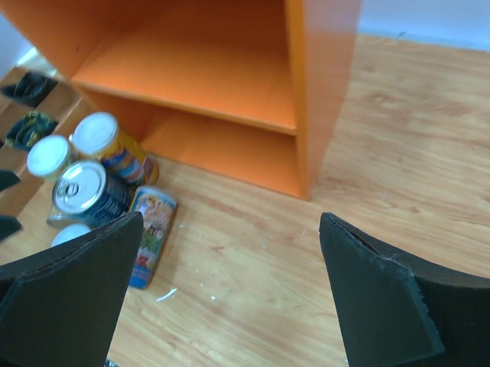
If a vertical line through the gripper splits the frame and I delete the piece lacking the silver-topped blue can at pixel column 85, row 192, is it the right or left piece that gets deleted?
=> Right.
After mirroring the image left-to-right, on which side of the gripper, left or right, would the slim colourful can at pixel column 154, row 230 sit?
=> Right.
